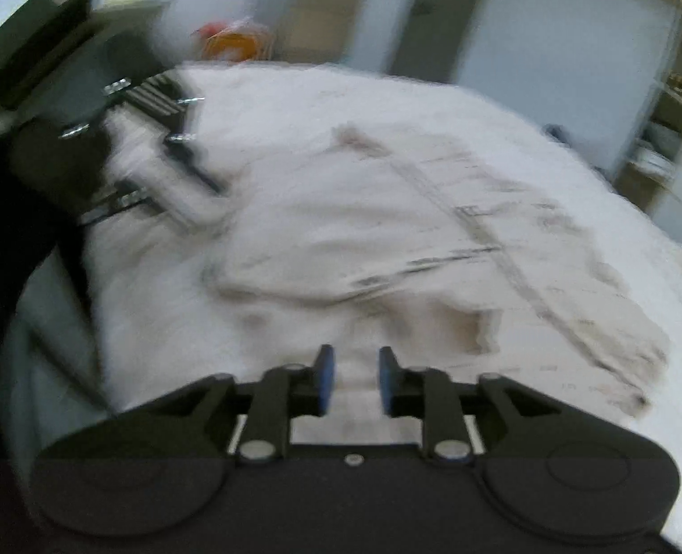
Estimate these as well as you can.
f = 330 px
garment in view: Yep
